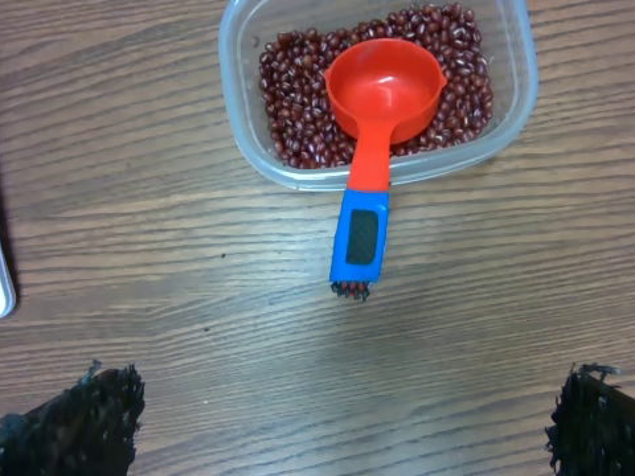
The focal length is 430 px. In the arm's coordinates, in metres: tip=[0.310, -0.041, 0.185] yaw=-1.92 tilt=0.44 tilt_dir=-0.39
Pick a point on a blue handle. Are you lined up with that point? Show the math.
Blue handle: pixel (361, 241)
Where the gripper would land: (350, 289)
Gap right in the picture ≈ 0.005 m
Gap up in the picture ≈ 0.033 m
Picture right, in the arm's axes = (cos(yaw), sin(yaw)) = (cos(-1.92), sin(-1.92)) = (-0.342, -0.940)
Picture up, in the arm's axes = (-sin(yaw), cos(yaw)) = (0.940, -0.342)
Move = gap right × picture right + gap up × picture up = 0.005 × (-0.342, -0.940) + 0.033 × (0.940, -0.342) = (0.029, -0.016) m
Target = tip + move = (0.310, -0.041) + (0.029, -0.016) = (0.339, -0.057) m
Distance to move = √(0.029² + (-0.016)²) = 0.033 m
Lined up (within 0.02 m)? 0.033 ≥ 0.02, so no
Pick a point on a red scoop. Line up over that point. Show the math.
Red scoop: pixel (384, 82)
Where the gripper would land: (350, 289)
Gap right in the picture ≈ 0.020 m
Gap up in the picture ≈ 0.131 m
Picture right, in the arm's axes = (cos(yaw), sin(yaw)) = (cos(-1.92), sin(-1.92)) = (-0.342, -0.940)
Picture up, in the arm's axes = (-sin(yaw), cos(yaw)) = (0.940, -0.342)
Move = gap right × picture right + gap up × picture up = 0.020 × (-0.342, -0.940) + 0.131 × (0.940, -0.342) = (0.116, -0.064) m
Target = tip + move = (0.310, -0.041) + (0.116, -0.064) = (0.426, -0.105) m
Distance to move = √(0.116² + (-0.064)²) = 0.132 m
Lined up before moving (within 0.02 m)? 0.132 ≥ 0.02, so no
